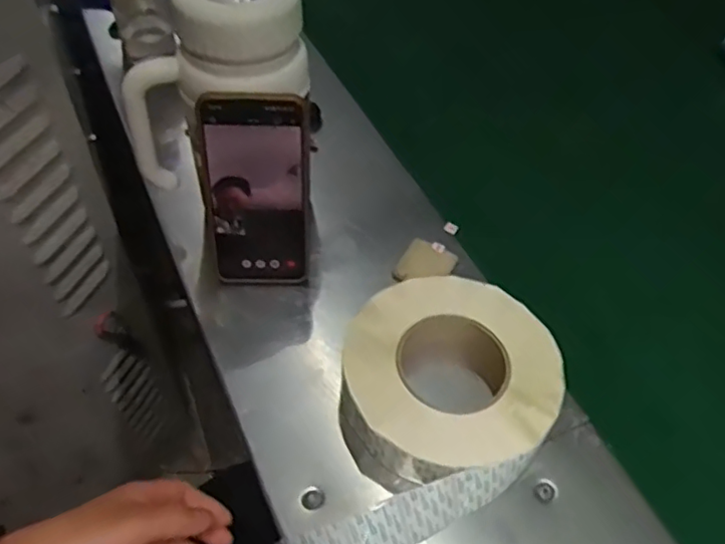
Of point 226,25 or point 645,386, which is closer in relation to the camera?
point 226,25

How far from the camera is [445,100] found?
123.2 centimetres

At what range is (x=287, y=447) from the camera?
17.17 inches

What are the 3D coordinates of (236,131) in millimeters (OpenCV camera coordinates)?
(-88, -97, 440)

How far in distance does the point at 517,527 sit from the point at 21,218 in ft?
1.66

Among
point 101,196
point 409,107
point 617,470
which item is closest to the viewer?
point 617,470

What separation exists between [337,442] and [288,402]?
4.6cm

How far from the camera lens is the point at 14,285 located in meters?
0.63

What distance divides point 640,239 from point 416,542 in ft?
1.74

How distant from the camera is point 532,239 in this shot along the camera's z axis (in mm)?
759

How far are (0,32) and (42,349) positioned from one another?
1.211ft

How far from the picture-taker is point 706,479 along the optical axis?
0.75m

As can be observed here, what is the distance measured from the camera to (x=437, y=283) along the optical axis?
487mm

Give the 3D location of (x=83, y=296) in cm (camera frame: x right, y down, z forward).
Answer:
(-31.8, 2.9, 71.1)

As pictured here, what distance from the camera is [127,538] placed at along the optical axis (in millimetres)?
364

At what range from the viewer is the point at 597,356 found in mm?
787

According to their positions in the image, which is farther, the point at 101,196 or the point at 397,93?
the point at 397,93

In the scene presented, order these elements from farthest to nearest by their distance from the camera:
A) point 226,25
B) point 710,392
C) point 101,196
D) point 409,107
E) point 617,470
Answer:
point 409,107
point 710,392
point 101,196
point 617,470
point 226,25

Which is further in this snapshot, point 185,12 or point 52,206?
point 52,206

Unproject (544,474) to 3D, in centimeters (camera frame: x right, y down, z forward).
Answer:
(12.8, 14.3, 43.6)

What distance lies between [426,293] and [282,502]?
0.602ft

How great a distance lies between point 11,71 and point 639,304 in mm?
713

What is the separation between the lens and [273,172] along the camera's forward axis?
46.3cm
